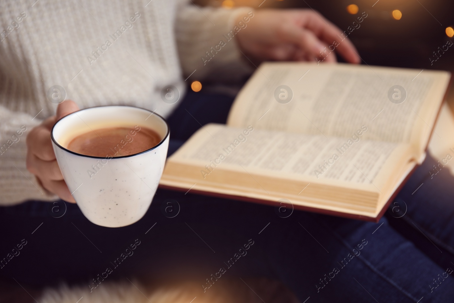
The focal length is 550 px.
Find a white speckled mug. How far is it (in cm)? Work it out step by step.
Location: (111, 174)
Edge pixels: (95, 107), (126, 224)
Span in the image = √((126 - 95)² + (224 - 107)²) = 121 px
Actual span ≈ 8.6 cm
Distance from the camera = focal length · actual span / span in the image = 550 · 8.6 / 121 = 39.1 cm
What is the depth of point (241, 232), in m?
0.523
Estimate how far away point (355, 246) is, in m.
0.476
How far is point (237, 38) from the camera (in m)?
0.731
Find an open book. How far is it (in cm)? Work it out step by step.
Location: (317, 139)
Edge pixels: (165, 171), (437, 112)
Span in the image = √((437 - 165)² + (171 - 112)²) = 278 px
Actual span ≈ 27.3 cm
Distance from the camera = focal length · actual span / span in the image = 550 · 27.3 / 278 = 54.0 cm
